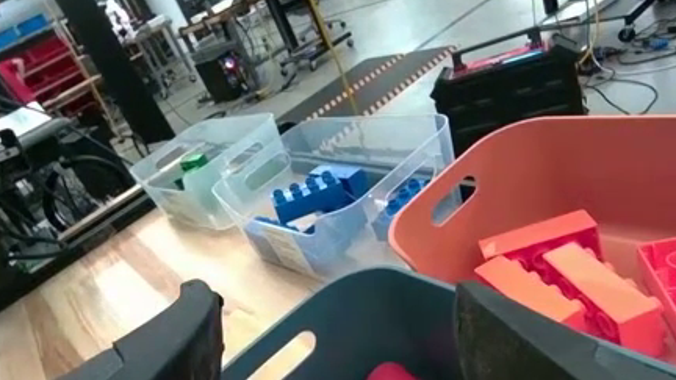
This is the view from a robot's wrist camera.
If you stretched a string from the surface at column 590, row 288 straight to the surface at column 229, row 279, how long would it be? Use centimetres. Close to 31.6 cm.
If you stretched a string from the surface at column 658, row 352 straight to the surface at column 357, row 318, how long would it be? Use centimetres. Close to 14.3 cm.
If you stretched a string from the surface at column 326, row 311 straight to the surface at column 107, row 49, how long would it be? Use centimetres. Close to 445.7 cm.
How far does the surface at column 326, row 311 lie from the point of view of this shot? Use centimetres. Close to 27.0 cm.
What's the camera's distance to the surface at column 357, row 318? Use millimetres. The camera is 275 mm from the surface at column 357, row 318.
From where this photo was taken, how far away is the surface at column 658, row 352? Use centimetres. Its depth is about 25.0 cm.
